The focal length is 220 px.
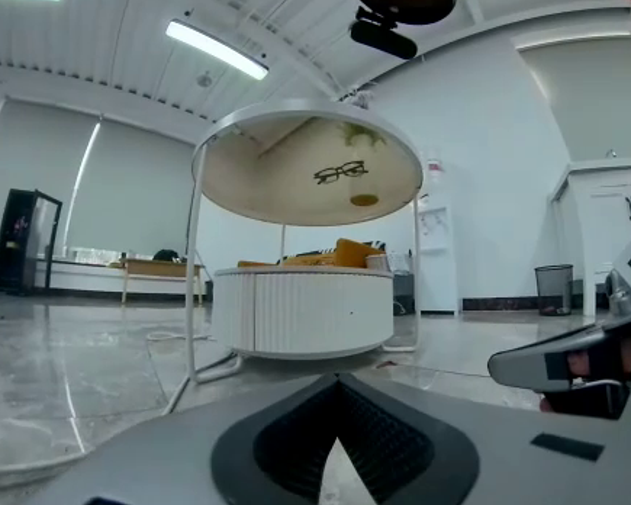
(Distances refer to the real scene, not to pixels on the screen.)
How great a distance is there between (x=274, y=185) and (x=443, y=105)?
221.2 cm

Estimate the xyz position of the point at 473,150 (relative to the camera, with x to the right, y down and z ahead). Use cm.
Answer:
(134.4, -91.0, 154.2)

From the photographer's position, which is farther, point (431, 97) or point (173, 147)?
point (173, 147)

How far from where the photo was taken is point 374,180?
565mm

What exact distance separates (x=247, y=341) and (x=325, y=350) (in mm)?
134

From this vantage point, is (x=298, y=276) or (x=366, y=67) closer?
(x=298, y=276)

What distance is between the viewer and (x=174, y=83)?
2400 mm

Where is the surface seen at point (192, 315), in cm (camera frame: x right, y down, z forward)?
(-20.1, 10.0, 32.7)

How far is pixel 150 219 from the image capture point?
9.266ft

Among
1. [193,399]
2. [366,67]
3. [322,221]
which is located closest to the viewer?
[193,399]

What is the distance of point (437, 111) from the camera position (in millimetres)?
1799

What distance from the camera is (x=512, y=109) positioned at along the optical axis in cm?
129.1

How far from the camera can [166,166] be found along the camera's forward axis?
3.007m

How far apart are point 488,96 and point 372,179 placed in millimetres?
2088

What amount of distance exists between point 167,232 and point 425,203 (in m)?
3.373

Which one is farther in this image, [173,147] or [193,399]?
[173,147]

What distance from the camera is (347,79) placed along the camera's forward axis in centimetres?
246.7

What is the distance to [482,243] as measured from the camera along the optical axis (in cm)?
144.6

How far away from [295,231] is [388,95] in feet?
6.900

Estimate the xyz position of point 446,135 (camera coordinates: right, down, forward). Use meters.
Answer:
(1.194, -1.114, 1.726)

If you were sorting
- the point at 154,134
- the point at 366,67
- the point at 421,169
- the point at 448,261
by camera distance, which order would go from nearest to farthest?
the point at 421,169, the point at 448,261, the point at 366,67, the point at 154,134

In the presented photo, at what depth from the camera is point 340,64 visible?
7.590 feet

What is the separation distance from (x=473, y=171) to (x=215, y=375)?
2123 millimetres
